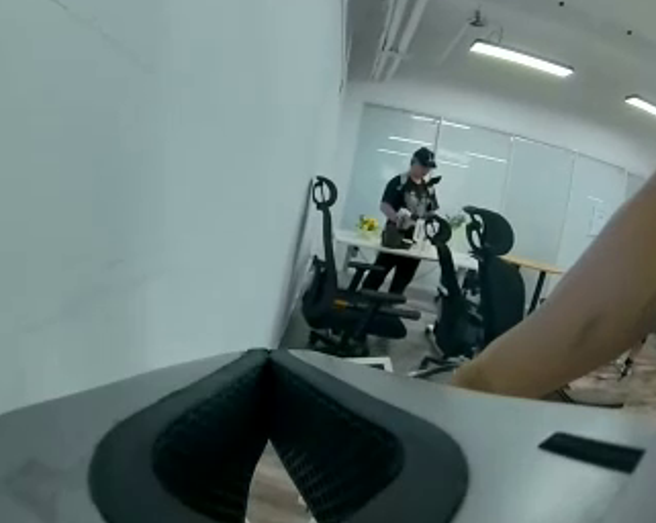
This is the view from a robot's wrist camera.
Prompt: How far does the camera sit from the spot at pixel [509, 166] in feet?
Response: 12.2

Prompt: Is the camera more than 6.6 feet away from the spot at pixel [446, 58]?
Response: yes

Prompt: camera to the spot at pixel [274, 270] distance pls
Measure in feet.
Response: 3.5

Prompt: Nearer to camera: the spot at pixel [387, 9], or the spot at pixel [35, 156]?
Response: spot at pixel [35, 156]

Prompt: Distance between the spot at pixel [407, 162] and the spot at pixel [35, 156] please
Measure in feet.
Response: 13.1

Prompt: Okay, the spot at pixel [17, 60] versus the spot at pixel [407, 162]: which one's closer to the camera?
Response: spot at pixel [17, 60]

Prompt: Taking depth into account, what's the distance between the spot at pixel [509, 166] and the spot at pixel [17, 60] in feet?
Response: 14.9

